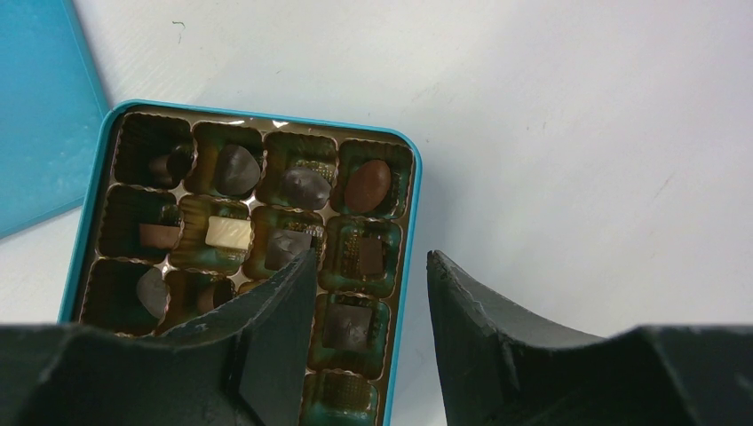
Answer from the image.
If a pan meant to centre the teal box seen at (x=163, y=139) went the wrong way, which edge of the view would the teal box seen at (x=163, y=139) drift toward, right or left? left
Gripper's trailing side when heading for the lid, camera view: left or right? right
